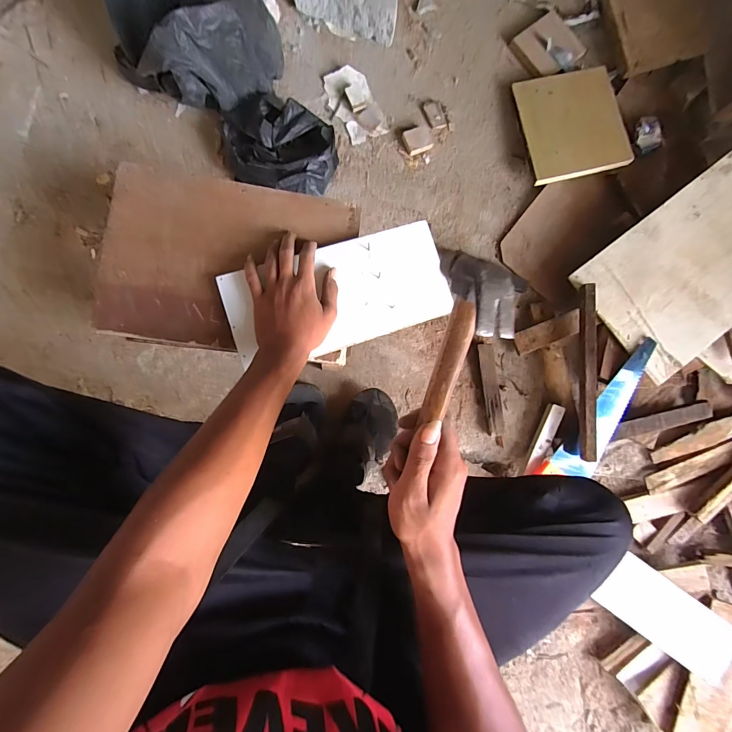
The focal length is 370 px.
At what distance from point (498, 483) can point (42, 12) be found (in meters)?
1.154

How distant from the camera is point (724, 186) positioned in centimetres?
69.8

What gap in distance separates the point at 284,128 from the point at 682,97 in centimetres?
85.8

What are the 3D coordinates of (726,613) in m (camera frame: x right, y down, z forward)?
(0.729, 0.501, 0.740)

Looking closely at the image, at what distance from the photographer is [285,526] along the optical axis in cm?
57.6

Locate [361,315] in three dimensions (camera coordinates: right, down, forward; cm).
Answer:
(-0.6, -6.7, 48.0)

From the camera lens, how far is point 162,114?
0.692 metres

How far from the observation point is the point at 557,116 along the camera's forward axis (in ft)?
2.485

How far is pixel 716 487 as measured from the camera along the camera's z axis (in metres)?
0.758

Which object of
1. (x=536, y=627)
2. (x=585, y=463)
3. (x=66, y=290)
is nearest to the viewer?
(x=536, y=627)

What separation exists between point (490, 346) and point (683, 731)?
34.19 inches

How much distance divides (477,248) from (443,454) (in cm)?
57.3

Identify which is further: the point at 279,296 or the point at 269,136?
the point at 269,136

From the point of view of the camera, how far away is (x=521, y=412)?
0.742 m

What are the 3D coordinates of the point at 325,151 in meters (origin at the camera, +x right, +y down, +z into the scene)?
(-0.073, -0.384, 0.657)

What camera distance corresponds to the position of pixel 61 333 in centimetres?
64.2

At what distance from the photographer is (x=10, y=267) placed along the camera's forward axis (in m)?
0.635

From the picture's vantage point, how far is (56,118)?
0.664 metres

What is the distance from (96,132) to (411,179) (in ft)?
1.961

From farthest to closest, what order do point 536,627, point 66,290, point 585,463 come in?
point 585,463, point 66,290, point 536,627

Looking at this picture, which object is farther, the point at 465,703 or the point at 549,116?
the point at 549,116

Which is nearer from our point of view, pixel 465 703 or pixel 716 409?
pixel 465 703

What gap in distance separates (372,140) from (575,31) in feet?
1.762
